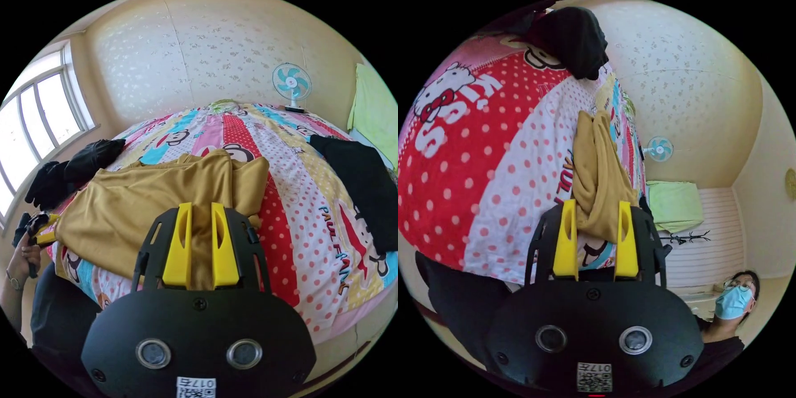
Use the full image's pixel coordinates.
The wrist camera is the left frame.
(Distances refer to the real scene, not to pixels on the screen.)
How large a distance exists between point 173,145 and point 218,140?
0.169m

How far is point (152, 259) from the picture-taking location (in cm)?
6.6

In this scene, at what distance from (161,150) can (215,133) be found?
8.18 inches

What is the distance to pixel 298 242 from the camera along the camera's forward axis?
117 millimetres

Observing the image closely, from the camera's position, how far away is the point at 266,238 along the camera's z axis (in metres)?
0.130

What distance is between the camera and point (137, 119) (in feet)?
4.018

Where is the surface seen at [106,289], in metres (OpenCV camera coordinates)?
(-0.130, 0.123, 0.117)

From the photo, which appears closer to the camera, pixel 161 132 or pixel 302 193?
pixel 302 193

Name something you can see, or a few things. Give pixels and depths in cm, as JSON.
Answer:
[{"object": "bed", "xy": [306, 220], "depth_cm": 13.5}]

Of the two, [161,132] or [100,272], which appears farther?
[161,132]

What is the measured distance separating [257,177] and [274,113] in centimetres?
82.1

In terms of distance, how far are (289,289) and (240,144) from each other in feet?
1.181

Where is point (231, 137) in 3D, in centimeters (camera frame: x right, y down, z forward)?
(10.9, -20.9, 38.6)

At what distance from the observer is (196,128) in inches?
21.09

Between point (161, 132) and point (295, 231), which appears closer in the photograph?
point (295, 231)

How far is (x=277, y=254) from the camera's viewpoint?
4.48 inches

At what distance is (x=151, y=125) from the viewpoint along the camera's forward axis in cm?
90.9

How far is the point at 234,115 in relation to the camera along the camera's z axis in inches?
25.55
